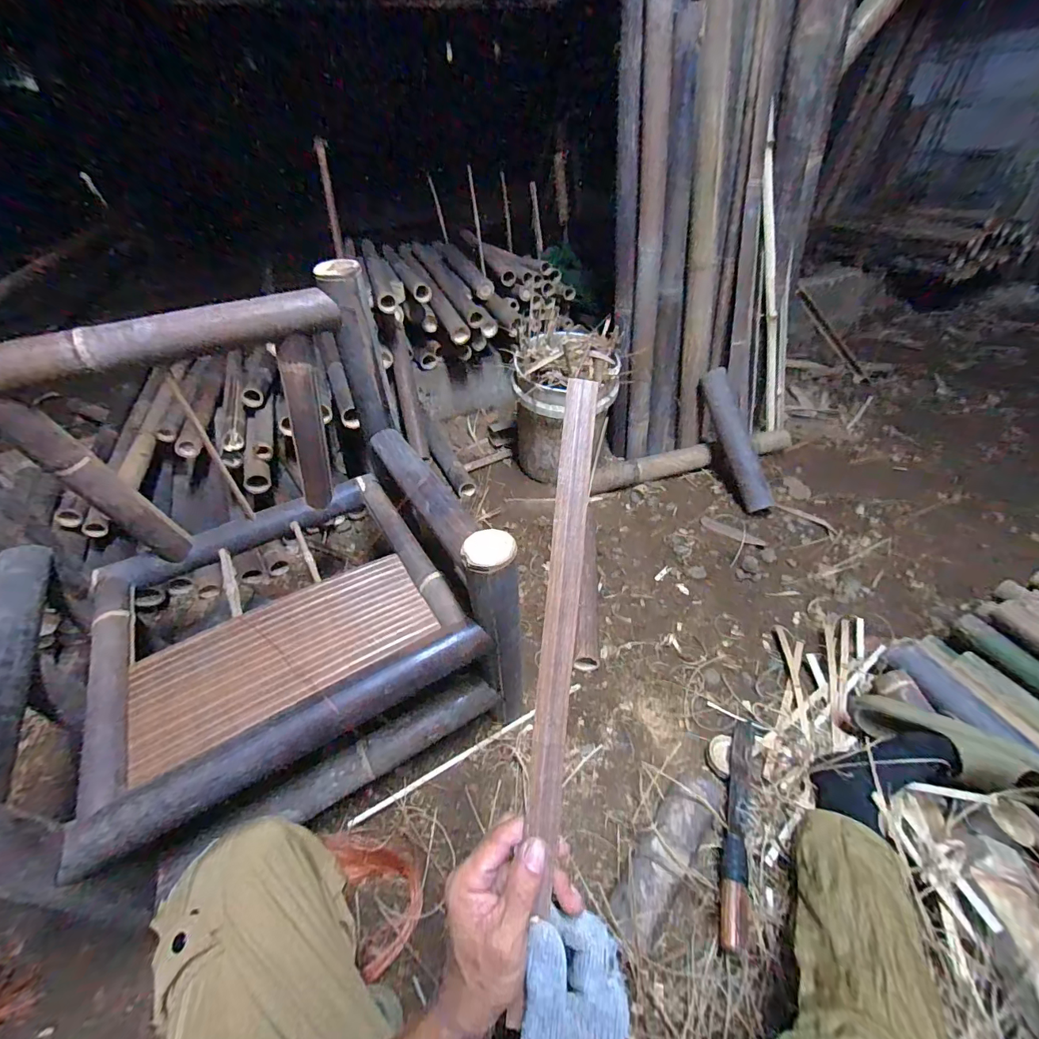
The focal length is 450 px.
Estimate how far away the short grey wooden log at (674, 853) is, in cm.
69.0
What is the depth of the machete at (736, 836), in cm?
72.7
